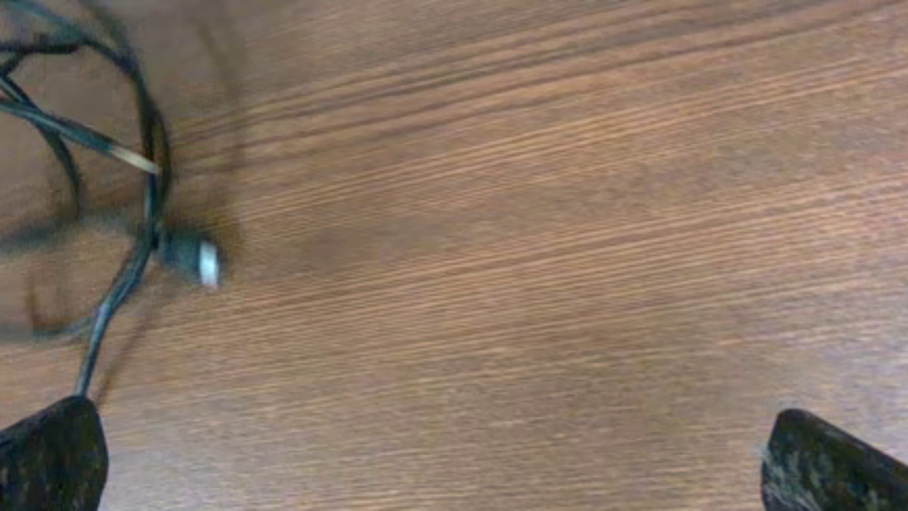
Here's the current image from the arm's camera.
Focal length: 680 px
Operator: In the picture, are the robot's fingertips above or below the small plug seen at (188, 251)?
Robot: In the picture, the robot's fingertips are below the small plug seen at (188, 251).
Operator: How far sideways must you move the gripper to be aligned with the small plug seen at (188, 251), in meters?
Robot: 0.126 m left, roughly.
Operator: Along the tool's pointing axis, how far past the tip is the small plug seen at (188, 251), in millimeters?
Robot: About 220 mm.
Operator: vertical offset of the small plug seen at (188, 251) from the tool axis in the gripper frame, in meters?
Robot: Move 0.096 m down.
